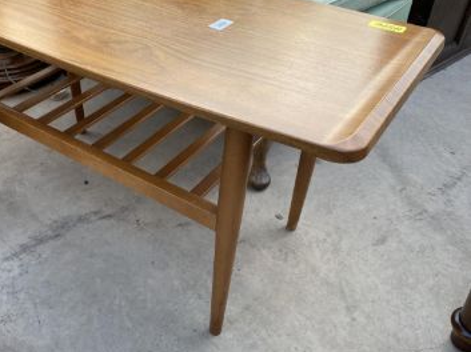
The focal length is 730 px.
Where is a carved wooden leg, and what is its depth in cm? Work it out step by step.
Position in the image: (228, 219)
Edges: (215, 334), (239, 131)
Apparent size = √((239 − 215)² + (334 − 131)²) = 204 px
Physical size ≈ 36.9 cm
Depth = focal length × physical size ÷ apparent size = 730 × 36.9 ÷ 204 = 132.0 cm
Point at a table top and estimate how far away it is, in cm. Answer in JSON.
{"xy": [179, 44], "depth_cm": 134.5}
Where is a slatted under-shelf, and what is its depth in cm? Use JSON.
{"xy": [99, 148], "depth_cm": 151.8}
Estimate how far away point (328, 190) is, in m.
1.89
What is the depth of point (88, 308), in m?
1.61
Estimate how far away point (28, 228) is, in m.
1.80
